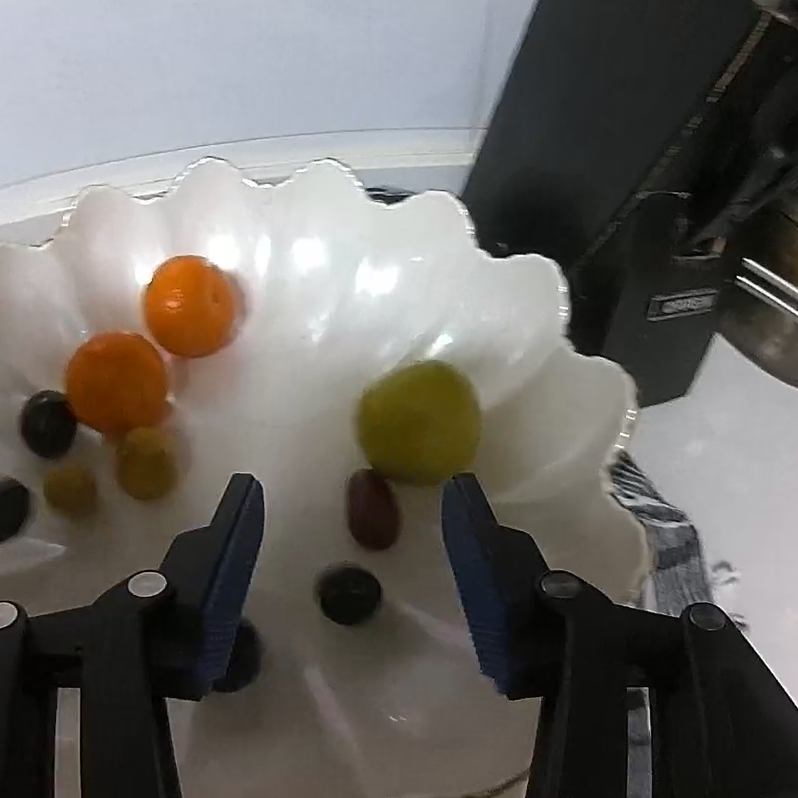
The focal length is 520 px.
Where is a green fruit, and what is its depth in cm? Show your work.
Location: (417, 422)
Edges: (364, 453), (475, 397)
Size in pixels = sqrt((475 - 364)^2 + (453 - 397)^2) = 124 px
Actual size ≈ 4.5 cm
Depth = focal length * actual size / size in pixels = 520 * 4.5 / 124 = 18.9 cm
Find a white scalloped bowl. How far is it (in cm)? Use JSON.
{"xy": [356, 722], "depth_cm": 12.5}
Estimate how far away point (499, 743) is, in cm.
9.1
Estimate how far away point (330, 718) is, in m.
0.129
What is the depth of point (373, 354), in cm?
23.8
